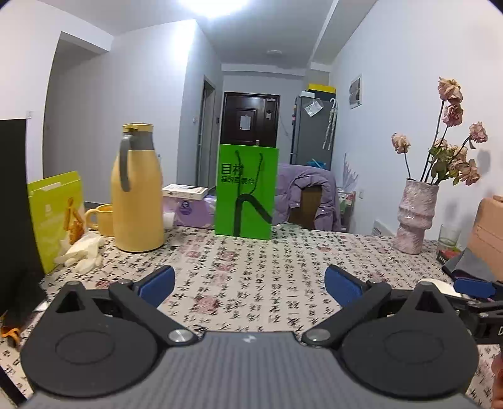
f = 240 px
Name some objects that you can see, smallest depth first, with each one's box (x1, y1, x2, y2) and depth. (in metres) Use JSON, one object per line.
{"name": "green paper bag", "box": [27, 171, 85, 274], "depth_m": 0.414}
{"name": "white glove", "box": [54, 232, 106, 274], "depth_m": 0.446}
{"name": "yellow thermos jug", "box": [111, 123, 164, 252], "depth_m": 0.515}
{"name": "yellow mug", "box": [85, 204, 114, 237], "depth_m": 0.600}
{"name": "clear drinking glass", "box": [438, 224, 461, 250], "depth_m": 0.618}
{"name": "pink ceramic vase", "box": [394, 180, 439, 254], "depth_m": 0.631}
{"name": "dried pink flower", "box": [391, 133, 411, 154], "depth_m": 0.645}
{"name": "green paper bag", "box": [215, 144, 278, 240], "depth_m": 0.690}
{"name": "white box", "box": [162, 184, 208, 200], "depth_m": 0.728}
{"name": "purple tissue pack", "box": [163, 195, 216, 229], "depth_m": 0.751}
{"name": "purple jacket", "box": [273, 164, 341, 231], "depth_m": 1.393}
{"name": "gray refrigerator", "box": [290, 97, 334, 170], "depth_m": 3.131}

